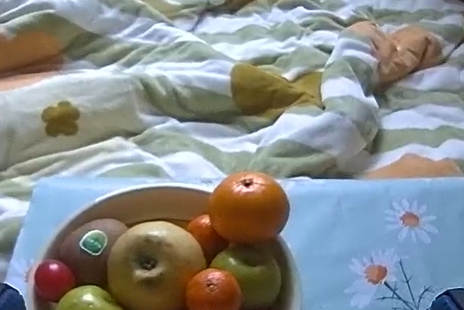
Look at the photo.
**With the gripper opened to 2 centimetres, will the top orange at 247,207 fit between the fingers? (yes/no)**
no

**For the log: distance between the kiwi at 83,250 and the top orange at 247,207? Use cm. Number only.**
12.5

